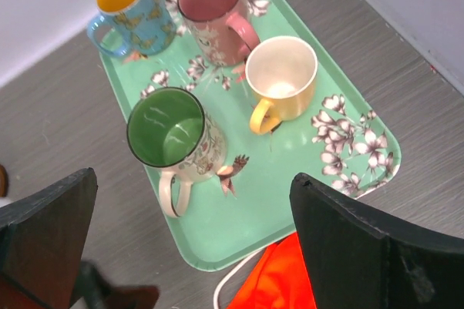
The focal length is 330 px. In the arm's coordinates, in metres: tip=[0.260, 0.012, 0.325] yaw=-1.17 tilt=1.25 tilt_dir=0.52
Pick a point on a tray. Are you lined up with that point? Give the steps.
Tray: at (237, 219)
Spot straight below the gripper: (274, 234)
Offset right in the image ≈ -0.046 m
Offset up in the image ≈ 0.020 m
Image right, in the arm's axes = (cos(yaw), sin(yaw)) = (cos(-1.17), sin(-1.17)) = (0.390, -0.921)
Image up, in the arm's axes = (-sin(yaw), cos(yaw)) = (0.921, 0.390)
Move = offset right × image right + offset up × image up = -0.046 × (0.390, -0.921) + 0.020 × (0.921, 0.390) = (0.000, 0.050) m
New position = tip + move = (0.260, 0.012) + (0.000, 0.050) = (0.260, 0.062) m
Length of the move = √(0.000² + 0.050²) = 0.050 m
Lined up (within 0.02 m)? 0.050 ≥ 0.02, so no
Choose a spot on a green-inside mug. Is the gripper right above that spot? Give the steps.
Green-inside mug: at (172, 132)
Spot straight below the gripper: (274, 234)
Offset right in the image ≈ -0.135 m
Offset up in the image ≈ 0.148 m
Image right, in the arm's axes = (cos(yaw), sin(yaw)) = (cos(-1.17), sin(-1.17)) = (0.390, -0.921)
Image up, in the arm's axes = (-sin(yaw), cos(yaw)) = (0.921, 0.390)
Move = offset right × image right + offset up × image up = -0.135 × (0.390, -0.921) + 0.148 × (0.921, 0.390) = (0.084, 0.182) m
New position = tip + move = (0.260, 0.012) + (0.084, 0.182) = (0.344, 0.194) m
Length of the move = √(0.084² + 0.182²) = 0.200 m
Lined up (within 0.02 m)? 0.200 ≥ 0.02, so no
